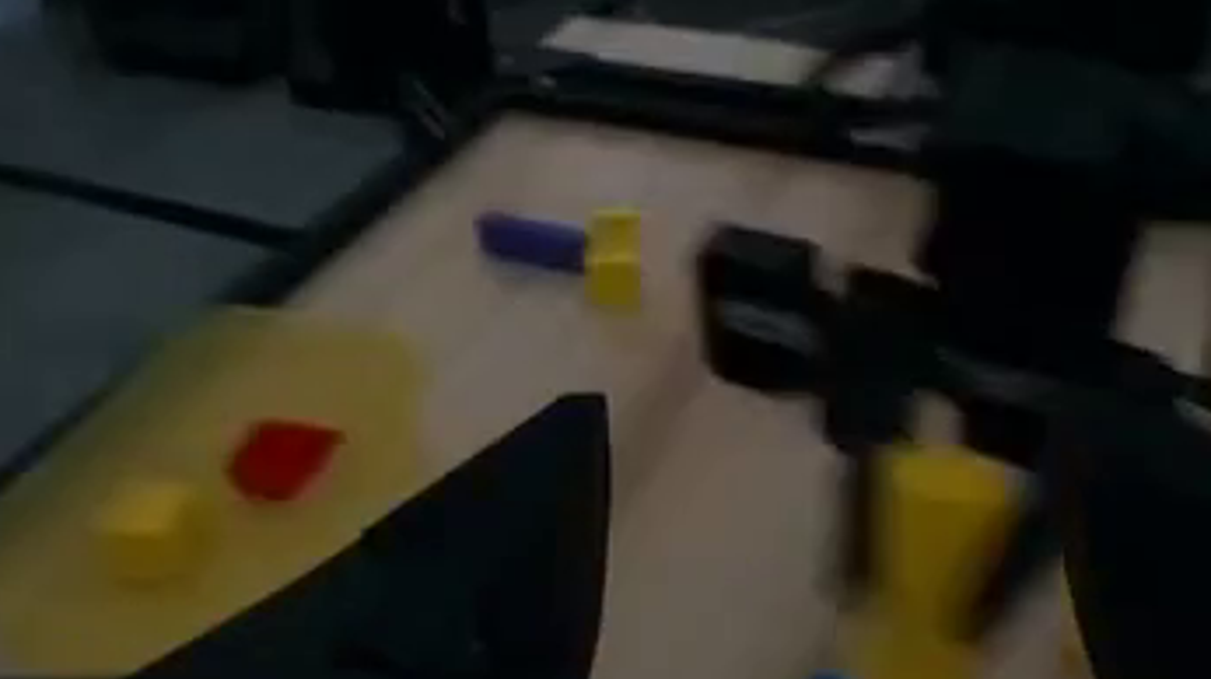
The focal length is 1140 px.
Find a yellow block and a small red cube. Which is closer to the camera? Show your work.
Yellow block: pixel (946, 512), depth ≈ 25.8 cm
Small red cube: pixel (285, 449), depth ≈ 54.8 cm
Comparison: 25.8 < 54.8
Closer: yellow block
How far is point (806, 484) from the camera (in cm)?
55.3
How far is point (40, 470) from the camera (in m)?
0.487
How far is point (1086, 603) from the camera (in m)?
0.094
